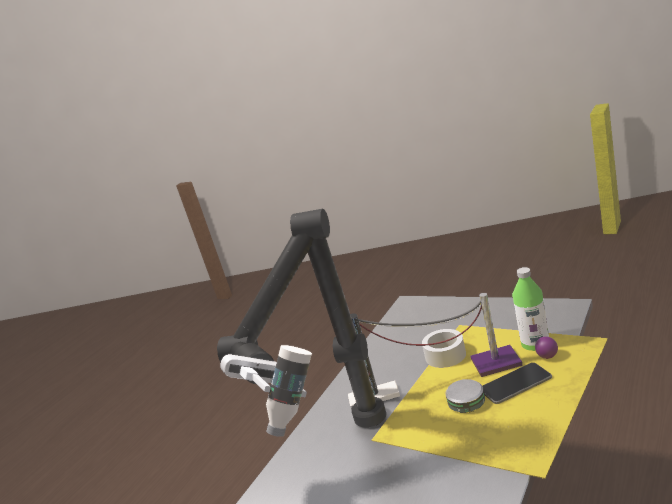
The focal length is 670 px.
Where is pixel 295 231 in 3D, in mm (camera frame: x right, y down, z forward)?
(-80, -40, 1330)

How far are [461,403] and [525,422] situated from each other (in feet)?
0.462

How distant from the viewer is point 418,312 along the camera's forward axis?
195.8 centimetres

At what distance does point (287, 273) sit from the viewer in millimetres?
1331

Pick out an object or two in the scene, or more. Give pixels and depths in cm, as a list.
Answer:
- phone [515, 382]: 152.6 cm
- can [465, 396]: 148.3 cm
- bottle [529, 310]: 158.9 cm

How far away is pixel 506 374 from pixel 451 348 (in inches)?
5.92

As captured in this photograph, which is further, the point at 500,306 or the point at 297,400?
the point at 500,306

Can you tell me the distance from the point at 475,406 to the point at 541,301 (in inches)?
12.17

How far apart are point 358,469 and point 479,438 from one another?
262 millimetres

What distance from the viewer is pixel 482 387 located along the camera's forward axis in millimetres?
1501

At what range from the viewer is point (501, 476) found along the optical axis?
129.1 cm

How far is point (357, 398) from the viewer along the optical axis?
4.990 feet

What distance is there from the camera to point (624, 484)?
2227mm

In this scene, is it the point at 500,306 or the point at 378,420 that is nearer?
the point at 378,420

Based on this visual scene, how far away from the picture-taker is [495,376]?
5.182ft

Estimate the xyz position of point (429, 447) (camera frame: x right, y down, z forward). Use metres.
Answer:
(0.197, 0.413, 1.415)

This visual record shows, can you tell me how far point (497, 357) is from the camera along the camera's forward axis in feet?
5.288

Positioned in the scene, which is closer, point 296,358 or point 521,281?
point 296,358
